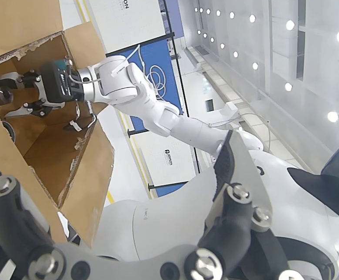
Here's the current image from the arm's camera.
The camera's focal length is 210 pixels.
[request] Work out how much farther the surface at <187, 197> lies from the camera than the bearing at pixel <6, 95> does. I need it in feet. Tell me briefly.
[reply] by 0.8 ft
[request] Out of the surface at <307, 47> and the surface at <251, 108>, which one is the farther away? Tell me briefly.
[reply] The surface at <251, 108> is the farther one.
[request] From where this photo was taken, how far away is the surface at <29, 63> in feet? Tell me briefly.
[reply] Depth: 1.4 ft.
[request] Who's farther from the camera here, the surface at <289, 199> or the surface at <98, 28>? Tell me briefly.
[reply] The surface at <98, 28> sits farther back.
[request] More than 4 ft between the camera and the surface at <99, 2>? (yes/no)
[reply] Yes
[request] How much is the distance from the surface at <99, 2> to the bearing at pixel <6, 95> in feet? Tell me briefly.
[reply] It comes to 9.6 ft.
